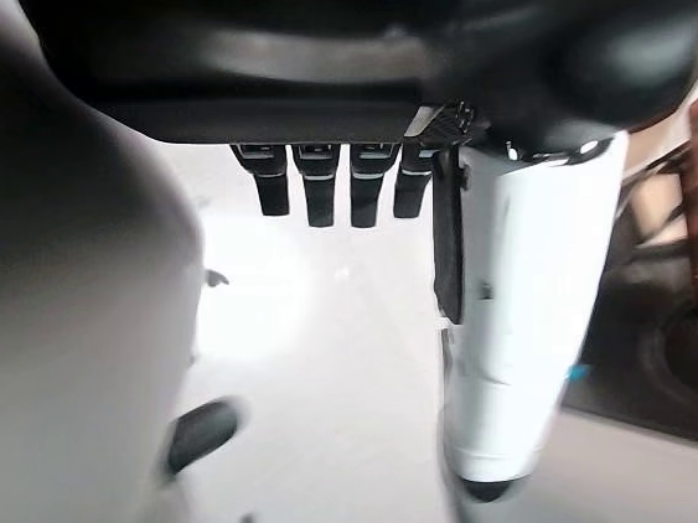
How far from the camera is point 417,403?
27.04 inches

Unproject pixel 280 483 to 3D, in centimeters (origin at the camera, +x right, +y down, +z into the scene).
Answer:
(-10.1, 32.7, 60.3)

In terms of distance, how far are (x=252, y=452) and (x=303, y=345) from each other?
0.550ft

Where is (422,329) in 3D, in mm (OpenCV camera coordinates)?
(127, 117, 704)

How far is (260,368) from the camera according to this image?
2.006 feet

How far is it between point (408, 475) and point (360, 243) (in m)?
0.387

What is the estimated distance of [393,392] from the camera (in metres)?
0.677

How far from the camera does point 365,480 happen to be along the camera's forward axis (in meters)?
0.645

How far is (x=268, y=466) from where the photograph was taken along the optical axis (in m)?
0.601

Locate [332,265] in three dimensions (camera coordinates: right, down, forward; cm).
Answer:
(-2.7, 0.7, 66.5)

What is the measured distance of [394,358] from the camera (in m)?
0.683

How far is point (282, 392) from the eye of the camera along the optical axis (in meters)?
0.617

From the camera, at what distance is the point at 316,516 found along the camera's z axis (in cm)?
61.5

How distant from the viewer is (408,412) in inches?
26.82
